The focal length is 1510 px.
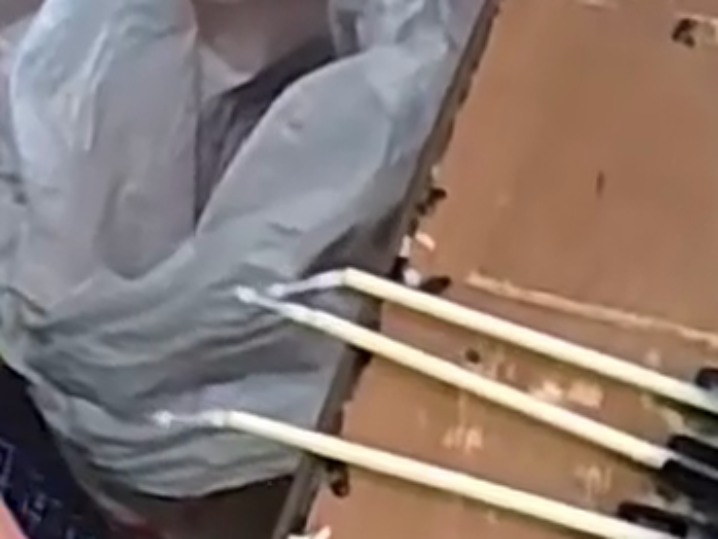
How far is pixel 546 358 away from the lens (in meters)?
0.489

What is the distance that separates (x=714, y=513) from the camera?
17.91 inches

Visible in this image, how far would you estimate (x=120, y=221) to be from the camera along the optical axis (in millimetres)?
944

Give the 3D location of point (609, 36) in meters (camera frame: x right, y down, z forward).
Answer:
(0.096, -0.090, 0.586)

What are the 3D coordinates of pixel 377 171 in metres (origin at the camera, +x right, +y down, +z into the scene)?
(0.009, -0.048, 0.743)

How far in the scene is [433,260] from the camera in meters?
0.519

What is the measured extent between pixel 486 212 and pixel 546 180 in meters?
0.025

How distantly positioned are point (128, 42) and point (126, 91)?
0.115ft

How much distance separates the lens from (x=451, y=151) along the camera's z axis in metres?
0.547

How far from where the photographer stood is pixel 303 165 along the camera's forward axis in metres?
0.769

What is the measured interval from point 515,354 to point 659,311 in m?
0.054

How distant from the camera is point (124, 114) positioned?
92.5cm

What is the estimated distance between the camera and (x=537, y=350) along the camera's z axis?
0.489 m

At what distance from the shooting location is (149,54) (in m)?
0.915

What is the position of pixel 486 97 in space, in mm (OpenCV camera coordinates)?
(47, -64, 566)
